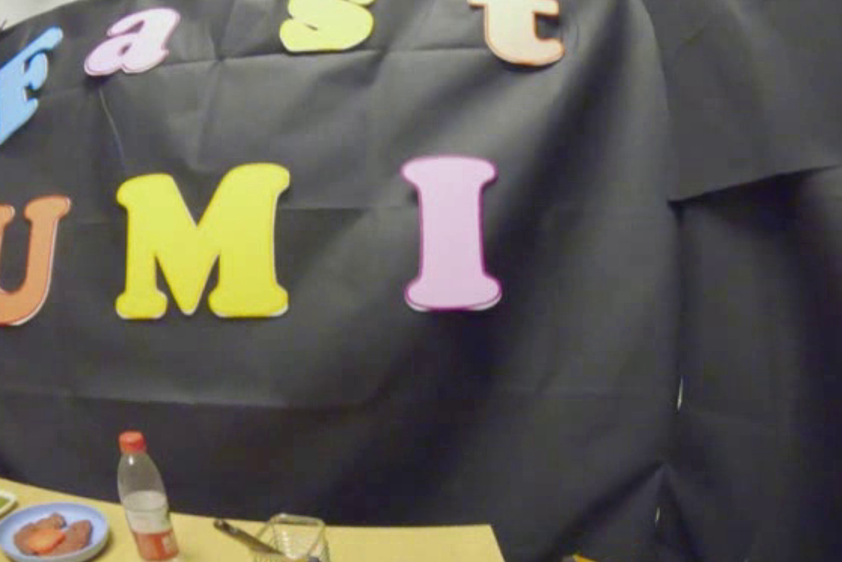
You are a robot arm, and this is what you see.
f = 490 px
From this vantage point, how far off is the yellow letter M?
About 80.2 cm

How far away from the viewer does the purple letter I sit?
About 83.9 cm

